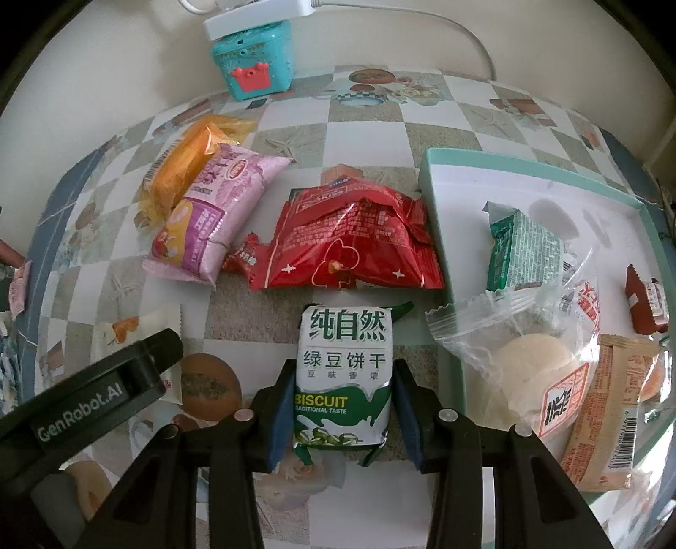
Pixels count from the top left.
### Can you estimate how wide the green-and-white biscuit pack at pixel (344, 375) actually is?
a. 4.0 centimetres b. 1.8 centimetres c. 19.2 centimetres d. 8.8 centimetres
a

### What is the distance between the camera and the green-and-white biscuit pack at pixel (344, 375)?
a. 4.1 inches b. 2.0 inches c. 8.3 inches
a

